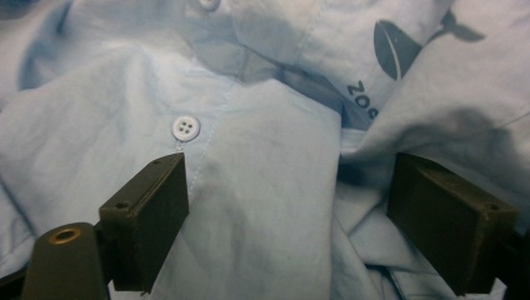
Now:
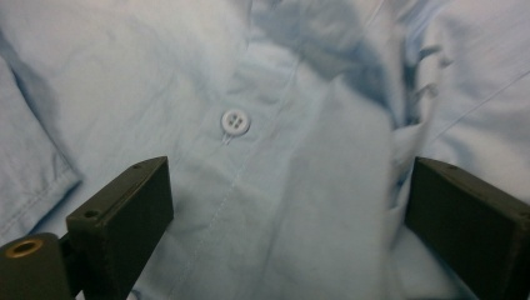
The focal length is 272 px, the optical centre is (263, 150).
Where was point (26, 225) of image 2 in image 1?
out of view
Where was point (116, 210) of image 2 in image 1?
on the gripper
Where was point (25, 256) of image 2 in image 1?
on the gripper
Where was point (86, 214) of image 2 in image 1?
on the gripper
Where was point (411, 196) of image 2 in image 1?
on the gripper
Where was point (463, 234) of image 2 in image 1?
on the gripper
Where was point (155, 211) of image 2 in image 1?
on the gripper
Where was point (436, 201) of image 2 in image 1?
on the gripper
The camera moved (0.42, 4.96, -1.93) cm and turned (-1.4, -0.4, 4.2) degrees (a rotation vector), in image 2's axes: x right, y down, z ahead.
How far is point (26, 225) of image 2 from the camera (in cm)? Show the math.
Same point in image 1: out of view, so can't triangulate
Depth by eye: about 9.4 cm
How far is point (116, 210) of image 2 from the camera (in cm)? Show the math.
Same point in image 1: it moves with the camera, so can't triangulate
Depth by eye: about 6.7 cm
